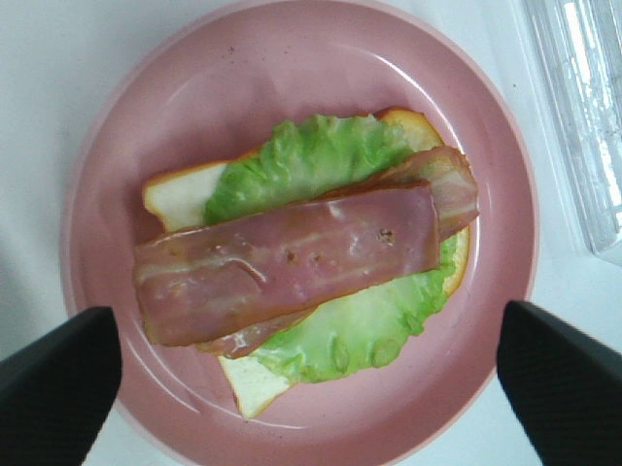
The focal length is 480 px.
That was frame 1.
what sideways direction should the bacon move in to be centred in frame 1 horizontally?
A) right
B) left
A
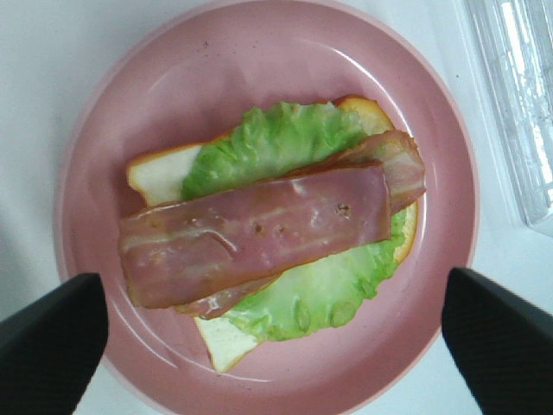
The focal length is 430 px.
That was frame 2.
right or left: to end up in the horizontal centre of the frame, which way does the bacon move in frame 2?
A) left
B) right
B
